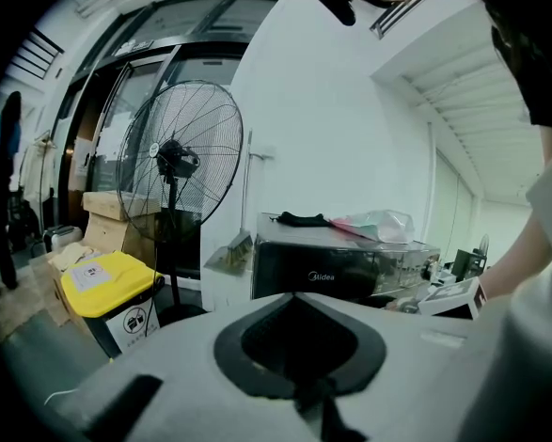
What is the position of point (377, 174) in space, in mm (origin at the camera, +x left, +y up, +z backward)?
(-861, 408, -1016)

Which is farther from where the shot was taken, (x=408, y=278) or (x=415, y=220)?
(x=415, y=220)

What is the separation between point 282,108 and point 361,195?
0.883 meters

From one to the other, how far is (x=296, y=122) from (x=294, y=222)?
83.6cm

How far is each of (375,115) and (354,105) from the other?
23.9 centimetres

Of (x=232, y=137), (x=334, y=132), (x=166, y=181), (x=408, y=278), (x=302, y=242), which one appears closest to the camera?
(x=302, y=242)

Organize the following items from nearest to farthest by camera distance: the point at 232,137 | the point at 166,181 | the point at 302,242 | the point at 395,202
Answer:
the point at 302,242 < the point at 166,181 < the point at 232,137 < the point at 395,202

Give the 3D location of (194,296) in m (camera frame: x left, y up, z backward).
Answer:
(0.737, -0.664, -1.092)

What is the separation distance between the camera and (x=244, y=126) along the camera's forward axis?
837mm

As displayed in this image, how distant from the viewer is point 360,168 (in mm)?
987

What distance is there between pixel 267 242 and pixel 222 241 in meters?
0.770

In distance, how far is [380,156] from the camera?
0.997 meters

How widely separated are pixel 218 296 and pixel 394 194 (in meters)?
1.701

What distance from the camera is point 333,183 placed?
974 millimetres

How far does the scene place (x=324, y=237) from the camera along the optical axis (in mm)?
273

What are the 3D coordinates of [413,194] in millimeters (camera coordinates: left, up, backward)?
(-1450, 300, -1115)

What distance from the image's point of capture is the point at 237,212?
0.878m

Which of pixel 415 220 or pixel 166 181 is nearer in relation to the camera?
pixel 166 181

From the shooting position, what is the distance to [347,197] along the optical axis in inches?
39.63

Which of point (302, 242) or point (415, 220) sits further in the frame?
point (415, 220)

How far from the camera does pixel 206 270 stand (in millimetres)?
868

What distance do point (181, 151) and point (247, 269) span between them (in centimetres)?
69.3

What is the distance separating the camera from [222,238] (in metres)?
0.887
